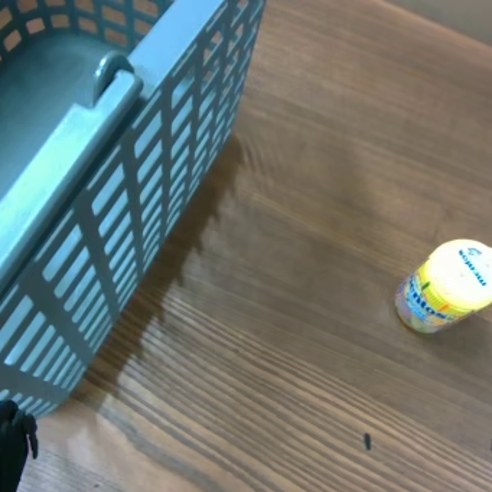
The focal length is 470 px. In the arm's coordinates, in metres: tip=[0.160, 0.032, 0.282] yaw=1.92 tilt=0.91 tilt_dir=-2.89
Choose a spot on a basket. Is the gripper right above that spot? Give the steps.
Basket: at (16, 121)
Where the gripper would land: (211, 467)
Gap right in the image ~ -0.204 m
Gap up in the image ~ 0.296 m
Image right, in the arm's axes = (cos(yaw), sin(yaw)) = (cos(1.92), sin(1.92)) = (-0.342, 0.940)
Image up, in the arm's axes = (-sin(yaw), cos(yaw)) = (-0.940, -0.342)
Move = gap right * image right + gap up * image up = -0.204 * (-0.342, 0.940) + 0.296 * (-0.940, -0.342) = (-0.208, -0.293) m
Goal = tip + move = (0.160, 0.032) + (-0.208, -0.293) = (-0.048, -0.261) m
Distance to move = sqrt((-0.208)**2 + (-0.293)**2) = 0.359 m
Lined up (within 0.02 m)? 0.359 >= 0.02, so no
